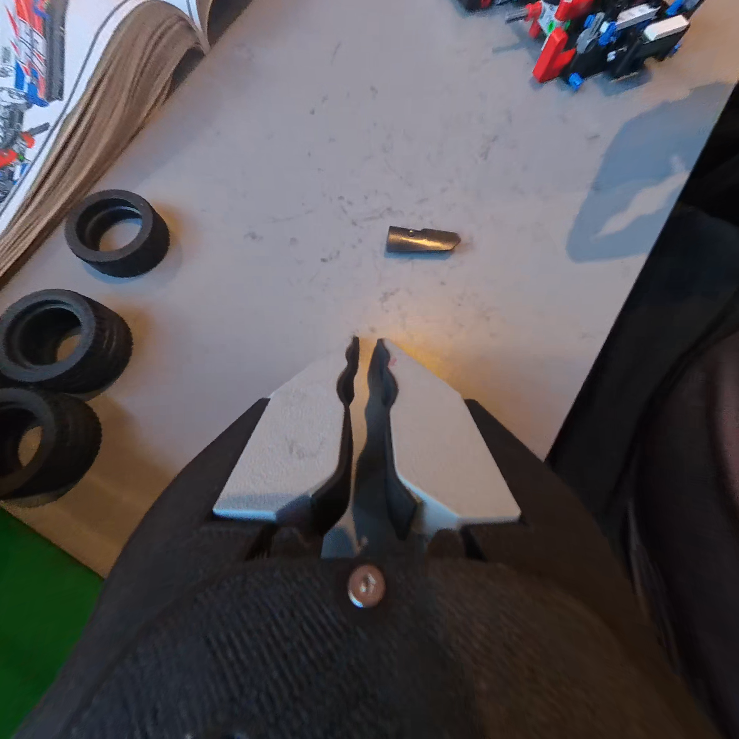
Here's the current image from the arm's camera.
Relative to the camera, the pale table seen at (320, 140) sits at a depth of one hundred eighty-five millimetres.
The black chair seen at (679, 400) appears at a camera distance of two hundred twenty-five millimetres.
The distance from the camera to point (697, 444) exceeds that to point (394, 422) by one hundred sixteen millimetres.
